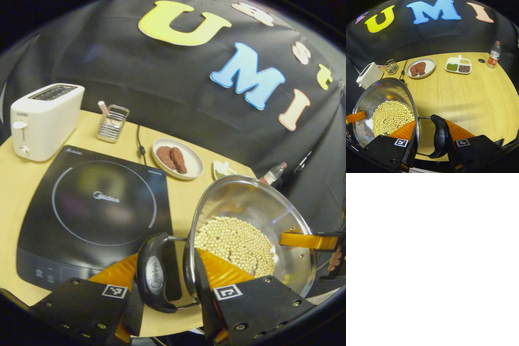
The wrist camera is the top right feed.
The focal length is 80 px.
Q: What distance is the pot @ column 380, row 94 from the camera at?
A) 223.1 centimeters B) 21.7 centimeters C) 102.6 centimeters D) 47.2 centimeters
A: B)
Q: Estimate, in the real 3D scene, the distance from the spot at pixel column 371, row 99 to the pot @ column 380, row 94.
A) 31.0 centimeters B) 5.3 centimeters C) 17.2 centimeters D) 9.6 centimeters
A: B)
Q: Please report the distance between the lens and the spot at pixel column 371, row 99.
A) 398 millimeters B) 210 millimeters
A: B)
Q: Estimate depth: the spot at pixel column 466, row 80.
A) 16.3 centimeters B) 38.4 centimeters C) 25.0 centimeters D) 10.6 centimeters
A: B)
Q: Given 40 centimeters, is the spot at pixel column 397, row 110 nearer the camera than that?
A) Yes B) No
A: A)
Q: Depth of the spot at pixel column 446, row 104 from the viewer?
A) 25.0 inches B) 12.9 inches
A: B)
